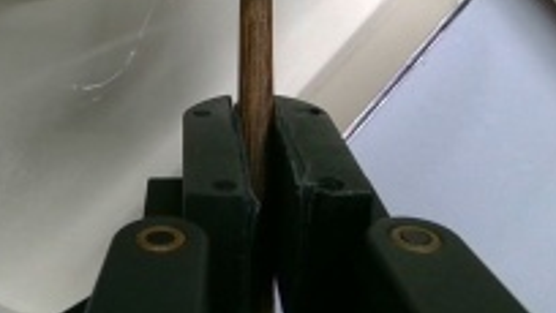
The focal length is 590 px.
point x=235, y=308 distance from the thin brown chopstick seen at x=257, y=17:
4.7 cm
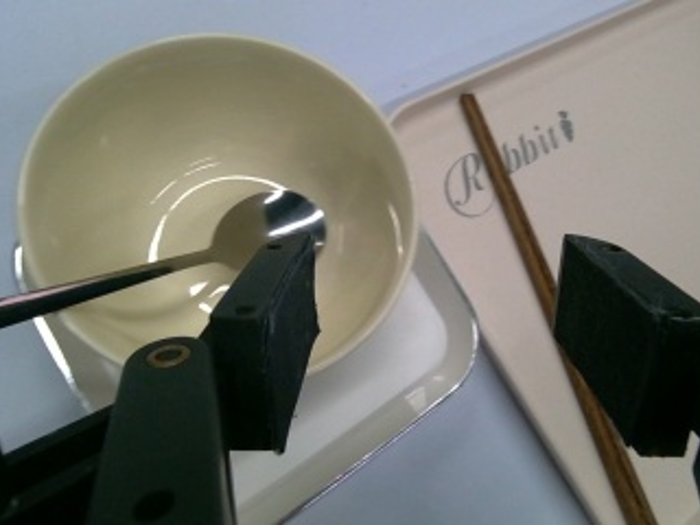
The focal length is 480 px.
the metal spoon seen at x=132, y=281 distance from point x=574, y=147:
24.2 cm
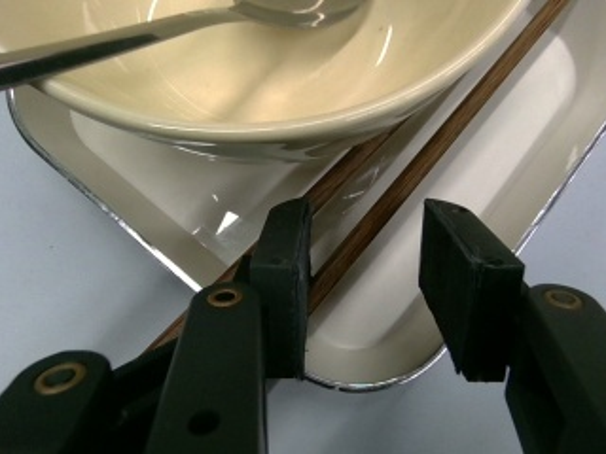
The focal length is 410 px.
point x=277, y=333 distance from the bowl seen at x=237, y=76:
8.6 cm
